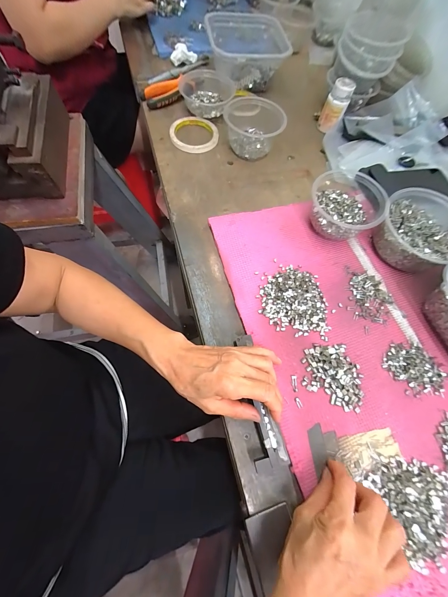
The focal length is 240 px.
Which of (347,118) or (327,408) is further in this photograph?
(347,118)

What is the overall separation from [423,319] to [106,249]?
62.3 cm

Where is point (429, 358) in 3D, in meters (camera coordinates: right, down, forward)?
(0.290, 0.085, 0.339)

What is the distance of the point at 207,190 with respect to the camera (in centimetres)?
44.2

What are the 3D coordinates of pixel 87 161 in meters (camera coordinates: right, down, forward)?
(-0.308, -0.310, 0.541)

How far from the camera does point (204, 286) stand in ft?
1.220

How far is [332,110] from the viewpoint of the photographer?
19.47 inches

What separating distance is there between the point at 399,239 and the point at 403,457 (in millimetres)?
294

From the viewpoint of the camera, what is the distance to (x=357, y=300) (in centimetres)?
36.8

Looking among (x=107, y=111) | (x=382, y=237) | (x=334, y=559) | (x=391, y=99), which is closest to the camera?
(x=334, y=559)

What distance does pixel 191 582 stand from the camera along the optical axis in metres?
0.568

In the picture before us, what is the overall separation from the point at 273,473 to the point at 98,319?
28.5cm

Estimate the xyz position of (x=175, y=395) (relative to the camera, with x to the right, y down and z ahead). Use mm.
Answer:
(-115, 232, 573)

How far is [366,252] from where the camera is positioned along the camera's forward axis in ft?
1.334

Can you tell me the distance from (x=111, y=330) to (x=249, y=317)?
184mm

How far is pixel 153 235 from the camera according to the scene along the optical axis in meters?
0.971

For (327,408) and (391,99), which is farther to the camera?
(391,99)

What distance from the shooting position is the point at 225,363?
10.23 inches

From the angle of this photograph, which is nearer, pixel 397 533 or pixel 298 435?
pixel 397 533

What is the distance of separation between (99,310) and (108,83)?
72.6 centimetres

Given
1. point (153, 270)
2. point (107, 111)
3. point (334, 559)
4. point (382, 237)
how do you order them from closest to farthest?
1. point (334, 559)
2. point (382, 237)
3. point (107, 111)
4. point (153, 270)

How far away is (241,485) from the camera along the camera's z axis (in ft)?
0.929

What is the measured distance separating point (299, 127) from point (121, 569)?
843 mm
